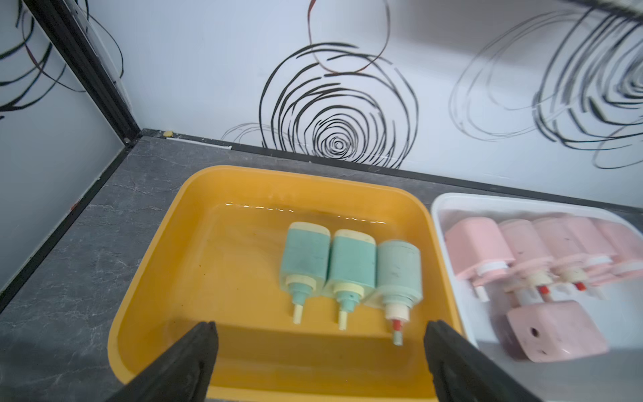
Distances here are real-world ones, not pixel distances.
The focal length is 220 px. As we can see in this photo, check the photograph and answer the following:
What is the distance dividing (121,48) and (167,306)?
1.323 ft

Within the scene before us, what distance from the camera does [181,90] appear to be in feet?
1.382

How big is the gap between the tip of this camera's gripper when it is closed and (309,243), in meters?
0.168

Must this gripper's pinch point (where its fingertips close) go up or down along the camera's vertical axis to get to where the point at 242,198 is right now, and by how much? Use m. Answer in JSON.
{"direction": "up", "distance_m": 0.057}

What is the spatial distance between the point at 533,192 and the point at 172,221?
719 mm

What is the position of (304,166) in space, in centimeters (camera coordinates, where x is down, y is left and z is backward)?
(-6.8, 2.9, -45.2)

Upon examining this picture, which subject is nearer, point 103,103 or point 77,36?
point 77,36

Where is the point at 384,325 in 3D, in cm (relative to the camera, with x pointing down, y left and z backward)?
(15.4, -8.7, -30.3)

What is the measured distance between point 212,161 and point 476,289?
490 mm

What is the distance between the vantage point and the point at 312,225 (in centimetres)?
27.8

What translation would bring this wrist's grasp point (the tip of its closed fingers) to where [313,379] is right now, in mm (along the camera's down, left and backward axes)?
(142, 7, -166)

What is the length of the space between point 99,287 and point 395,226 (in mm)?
427

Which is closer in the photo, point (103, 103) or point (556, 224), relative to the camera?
point (556, 224)

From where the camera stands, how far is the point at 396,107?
41.3cm

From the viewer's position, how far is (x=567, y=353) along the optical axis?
23.9 centimetres

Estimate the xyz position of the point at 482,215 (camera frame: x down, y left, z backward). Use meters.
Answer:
(0.020, -0.277, -0.381)

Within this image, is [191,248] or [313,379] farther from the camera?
[191,248]

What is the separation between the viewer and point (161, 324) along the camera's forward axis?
26.4cm

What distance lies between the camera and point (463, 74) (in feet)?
1.198

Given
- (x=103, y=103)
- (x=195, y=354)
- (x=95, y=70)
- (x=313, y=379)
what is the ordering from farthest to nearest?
(x=103, y=103), (x=95, y=70), (x=313, y=379), (x=195, y=354)

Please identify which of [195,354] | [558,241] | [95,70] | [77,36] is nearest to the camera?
[195,354]

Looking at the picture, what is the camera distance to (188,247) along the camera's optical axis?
319 millimetres

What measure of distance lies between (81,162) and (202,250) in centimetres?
29.5

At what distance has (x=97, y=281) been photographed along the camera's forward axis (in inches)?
11.51

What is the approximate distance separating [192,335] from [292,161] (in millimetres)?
392

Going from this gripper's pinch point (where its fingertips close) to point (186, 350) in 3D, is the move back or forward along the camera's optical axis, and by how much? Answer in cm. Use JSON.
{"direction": "back", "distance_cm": 1.8}

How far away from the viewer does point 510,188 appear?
0.516 m
